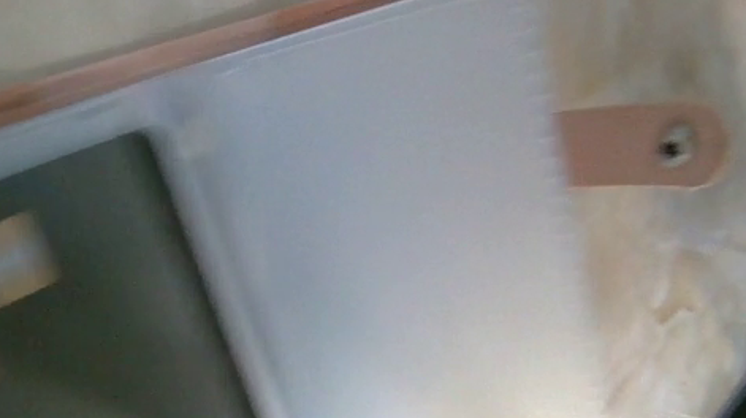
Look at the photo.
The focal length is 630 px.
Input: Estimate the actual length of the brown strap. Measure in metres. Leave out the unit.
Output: 0.042
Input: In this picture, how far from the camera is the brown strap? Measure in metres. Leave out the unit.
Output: 0.150
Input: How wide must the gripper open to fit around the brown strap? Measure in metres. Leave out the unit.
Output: 0.019
